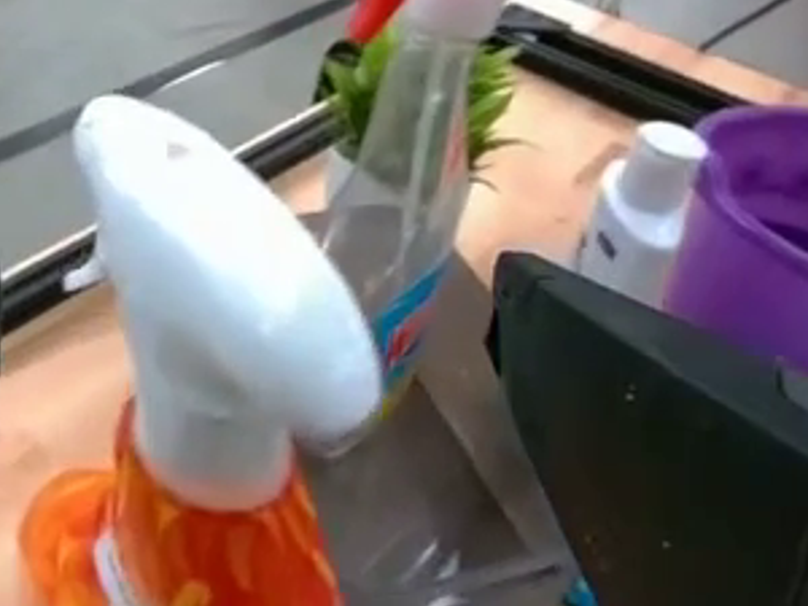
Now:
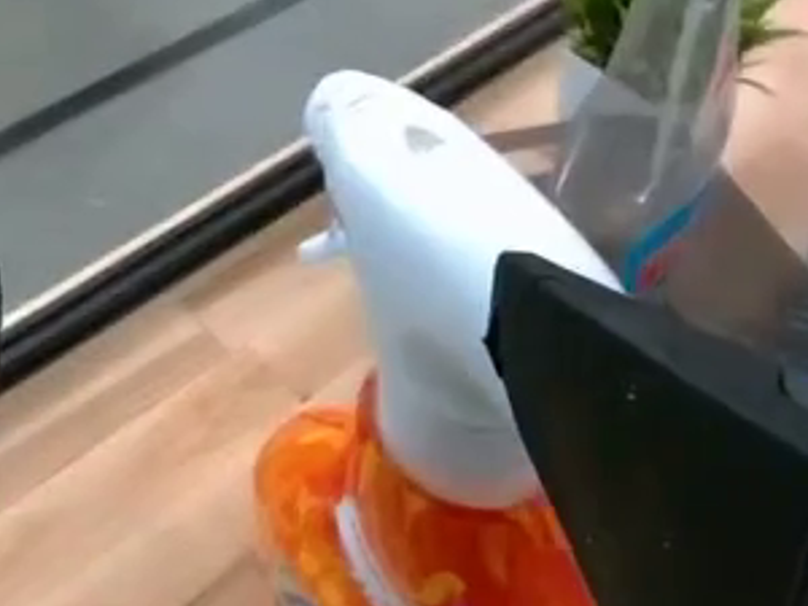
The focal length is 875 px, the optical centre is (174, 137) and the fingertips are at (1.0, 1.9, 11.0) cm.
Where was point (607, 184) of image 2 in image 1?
[361, 261]
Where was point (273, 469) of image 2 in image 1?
[37, 524]
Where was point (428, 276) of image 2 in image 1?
[183, 278]
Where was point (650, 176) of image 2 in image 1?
[396, 254]
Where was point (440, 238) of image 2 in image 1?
[192, 242]
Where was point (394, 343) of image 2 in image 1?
[149, 348]
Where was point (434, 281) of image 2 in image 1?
[189, 282]
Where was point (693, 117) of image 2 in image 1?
[430, 201]
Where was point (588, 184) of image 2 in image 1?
[345, 261]
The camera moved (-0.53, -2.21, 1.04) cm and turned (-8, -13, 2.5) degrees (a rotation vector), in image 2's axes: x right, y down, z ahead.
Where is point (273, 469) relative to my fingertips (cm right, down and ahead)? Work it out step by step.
Match in image 1: (37, 524)
Lens distortion: small
With the camera's turn undone = (37, 524) rotated by (8, 13, -2.5) degrees = (252, 384)
Parallax in y = 384 - 469 = -85 px
Pixels from centre = 384 - 137 = 247 px
Depth = (focal length × move down - pixels from centre × move ahead) / parallax = (875 × (-2.21) - 247 × 1.04) / (-85) = (-1933.75 - 256.88) / (-85) = -2190.63 / (-85) = 25.8 cm
Right of the camera = (x - centre x) × depth / focal length = (273 - 174) × 25.8 / 875 = 2.9 cm
Down from the camera = (y - centre y) × depth / focal length = (469 - 137) × 25.8 / 875 = 9.8 cm
Offset = (right, down, depth) - fingertips = (2.9, 9.8, 25.8) - (1.0, 1.9, 11.0) = (1.9, 7.9, 14.8) cm
Between the fingers? no
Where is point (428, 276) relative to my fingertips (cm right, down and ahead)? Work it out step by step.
Match in image 1: (183, 278)
Lens distortion: small
With the camera's turn undone = (183, 278) rotated by (8, 13, -2.5) degrees = (388, 151)
Parallax in y = 151 - 276 = -125 px
Pixels from centre = 151 - 137 = 14 px
Depth = (focal length × move down - pixels from centre × move ahead) / parallax = (875 × (-2.21) - 14 × 1.04) / (-125) = (-1933.75 - 14.56) / (-125) = -1948.31 / (-125) = 15.6 cm
Right of the camera = (x - centre x) × depth / focal length = (428 - 174) × 15.6 / 875 = 4.5 cm
Down from the camera = (y - centre y) × depth / focal length = (276 - 137) × 15.6 / 875 = 2.5 cm
Offset = (right, down, depth) - fingertips = (4.5, 2.5, 15.6) - (1.0, 1.9, 11.0) = (3.5, 0.6, 4.6) cm
Between the fingers? no
